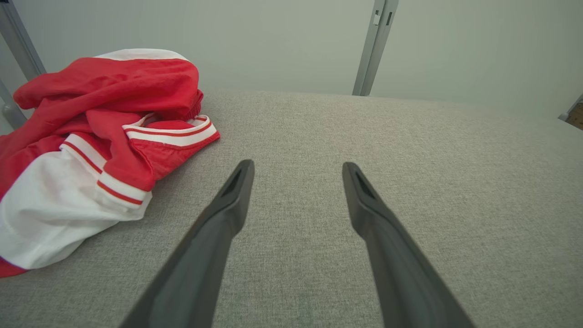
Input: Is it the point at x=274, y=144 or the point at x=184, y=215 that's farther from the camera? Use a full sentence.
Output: Of the point at x=274, y=144 and the point at x=184, y=215, the one farther from the camera is the point at x=274, y=144.
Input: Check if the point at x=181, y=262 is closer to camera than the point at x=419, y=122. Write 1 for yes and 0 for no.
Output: 1
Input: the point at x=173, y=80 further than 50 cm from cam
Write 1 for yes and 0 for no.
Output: 0
